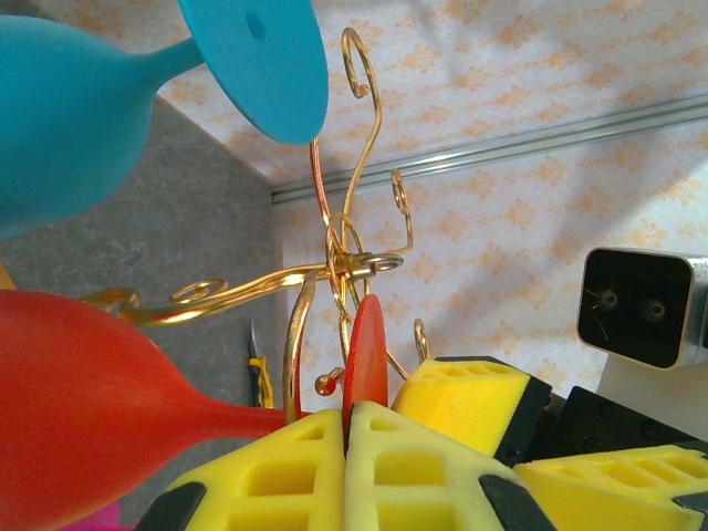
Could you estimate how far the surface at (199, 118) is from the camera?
The depth is 656 mm.
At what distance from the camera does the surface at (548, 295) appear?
Around 744 mm.
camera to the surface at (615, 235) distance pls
Maybe 726 mm.
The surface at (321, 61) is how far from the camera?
Approximately 158 mm.
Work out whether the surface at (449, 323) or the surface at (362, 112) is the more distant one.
The surface at (449, 323) is further away.
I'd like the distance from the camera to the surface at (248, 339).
721 mm.
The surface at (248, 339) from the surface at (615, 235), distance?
About 639 mm.
